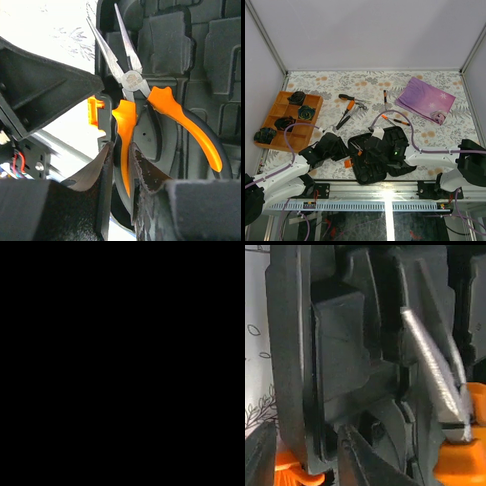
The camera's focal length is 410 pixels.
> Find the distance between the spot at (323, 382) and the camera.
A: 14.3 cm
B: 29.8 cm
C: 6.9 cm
A
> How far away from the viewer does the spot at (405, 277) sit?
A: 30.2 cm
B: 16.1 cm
B
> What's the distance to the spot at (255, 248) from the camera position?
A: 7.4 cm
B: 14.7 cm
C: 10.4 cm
B
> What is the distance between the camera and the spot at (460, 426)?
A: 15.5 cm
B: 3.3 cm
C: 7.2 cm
A
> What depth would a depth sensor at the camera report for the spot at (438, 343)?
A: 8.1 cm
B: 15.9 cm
B
